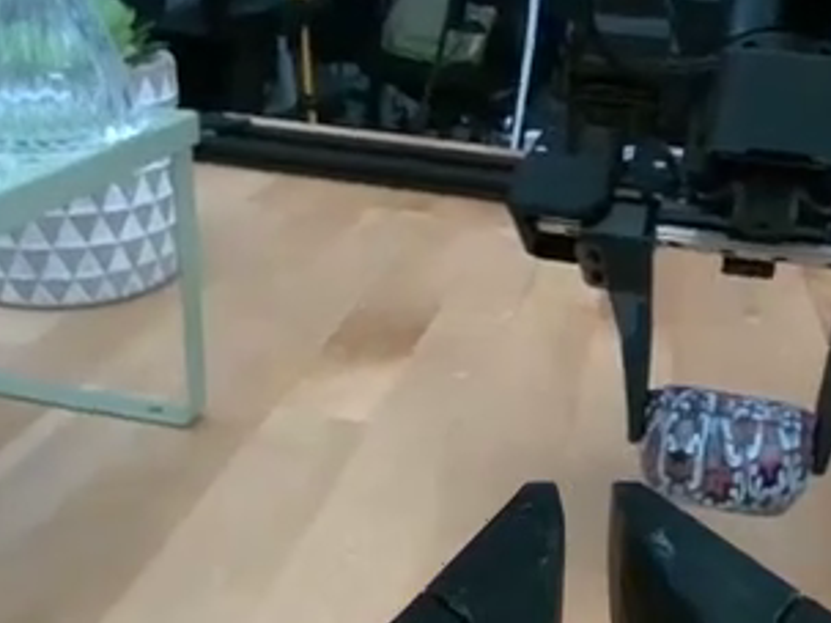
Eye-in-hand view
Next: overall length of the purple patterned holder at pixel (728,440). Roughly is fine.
Looks like 0.06 m.
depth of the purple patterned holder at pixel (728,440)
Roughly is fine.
Its depth is about 0.31 m.
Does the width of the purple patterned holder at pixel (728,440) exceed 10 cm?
no
